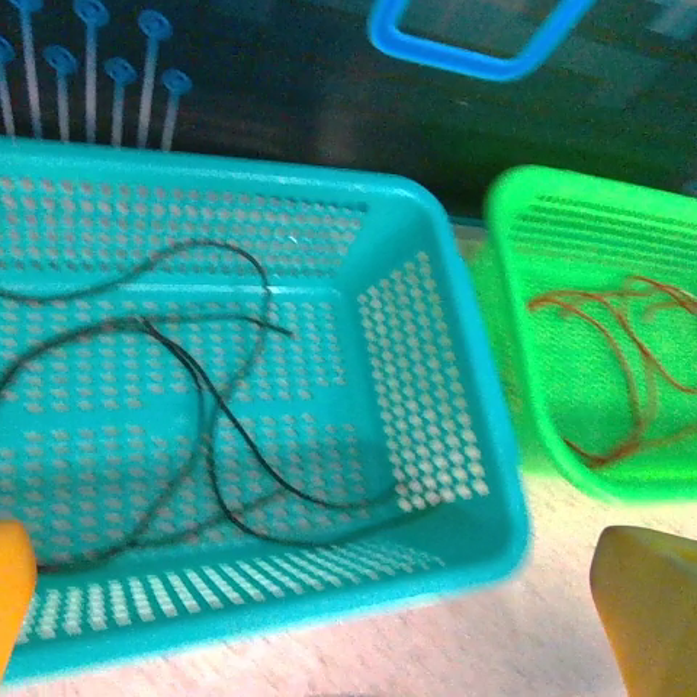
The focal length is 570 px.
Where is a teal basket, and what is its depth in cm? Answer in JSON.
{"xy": [477, 436], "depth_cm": 34.4}
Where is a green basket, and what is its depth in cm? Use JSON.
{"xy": [520, 394], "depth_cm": 38.0}
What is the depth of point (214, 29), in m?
0.350
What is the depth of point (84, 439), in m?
0.355
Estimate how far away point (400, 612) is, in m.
0.383
